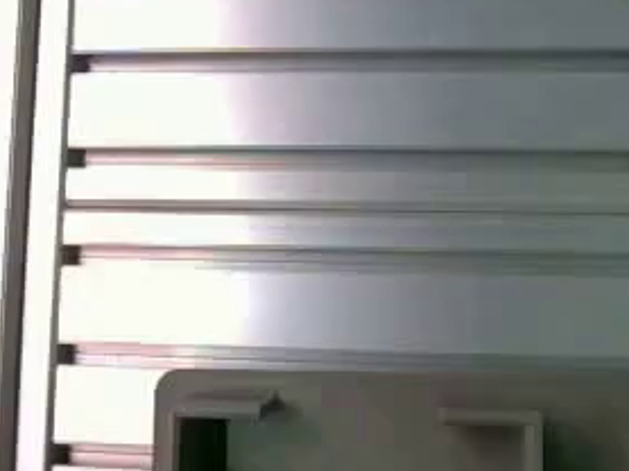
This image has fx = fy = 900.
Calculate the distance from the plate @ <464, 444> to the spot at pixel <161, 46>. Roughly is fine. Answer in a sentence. In the real scene, the plate @ <464, 444> and the spot at pixel <161, 46> are separated by 19cm, point to point.
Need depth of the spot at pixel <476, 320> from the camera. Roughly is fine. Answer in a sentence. The estimated depth of the spot at pixel <476, 320> from the camera is 34cm.
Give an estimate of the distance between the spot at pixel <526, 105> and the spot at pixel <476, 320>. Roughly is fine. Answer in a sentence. A straight line from the spot at pixel <526, 105> to the spot at pixel <476, 320> would be 8cm long.
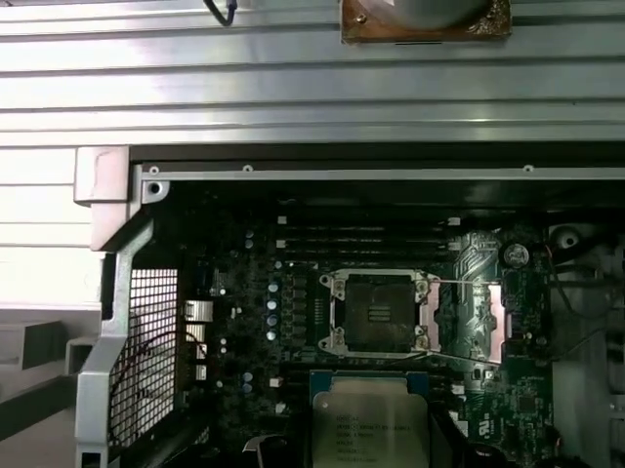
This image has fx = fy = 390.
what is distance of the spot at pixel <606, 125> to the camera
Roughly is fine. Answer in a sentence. In this image, the depth of the spot at pixel <606, 125> is roughly 33cm.
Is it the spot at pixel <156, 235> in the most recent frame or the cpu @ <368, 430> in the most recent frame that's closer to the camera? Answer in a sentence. Of the spot at pixel <156, 235> in the most recent frame and the cpu @ <368, 430> in the most recent frame, the one in front from the camera's view is the cpu @ <368, 430> in the most recent frame.
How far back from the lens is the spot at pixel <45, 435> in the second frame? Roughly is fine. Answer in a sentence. The depth of the spot at pixel <45, 435> in the second frame is 35cm.
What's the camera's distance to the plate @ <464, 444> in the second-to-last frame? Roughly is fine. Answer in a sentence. The plate @ <464, 444> in the second-to-last frame appears at a camera distance of 34cm.
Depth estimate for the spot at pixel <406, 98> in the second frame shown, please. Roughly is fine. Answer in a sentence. From the lens, the spot at pixel <406, 98> in the second frame shown is about 34cm away.
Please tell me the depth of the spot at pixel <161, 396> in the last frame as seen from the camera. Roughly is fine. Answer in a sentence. The spot at pixel <161, 396> in the last frame has a depth from the camera of 27cm.
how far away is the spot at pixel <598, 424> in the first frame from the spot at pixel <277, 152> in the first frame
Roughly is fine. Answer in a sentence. The spot at pixel <277, 152> in the first frame and the spot at pixel <598, 424> in the first frame sit about 16cm from each other.
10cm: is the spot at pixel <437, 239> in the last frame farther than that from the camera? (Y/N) Y
